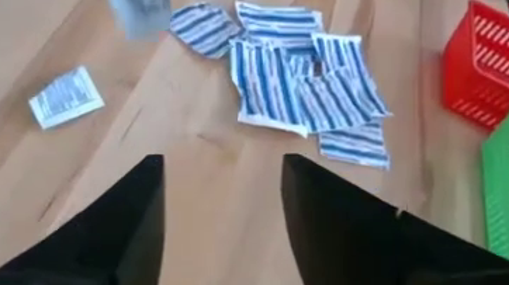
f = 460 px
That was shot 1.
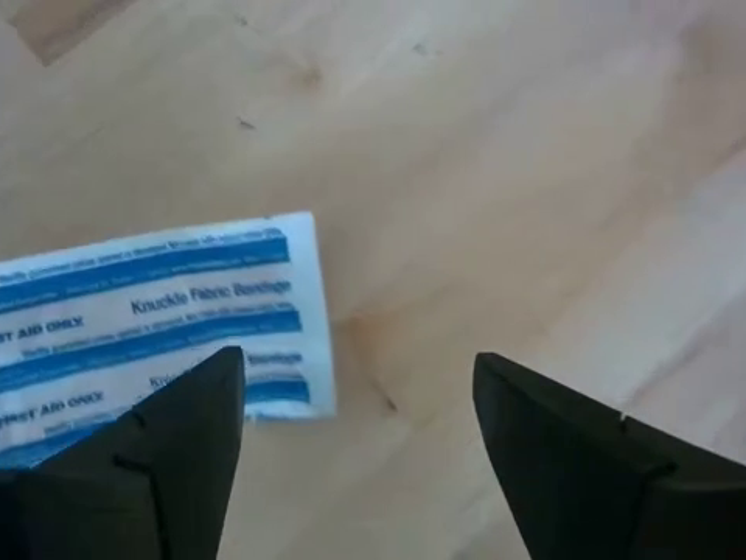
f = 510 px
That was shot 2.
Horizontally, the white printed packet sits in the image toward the left.
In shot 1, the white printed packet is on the left.
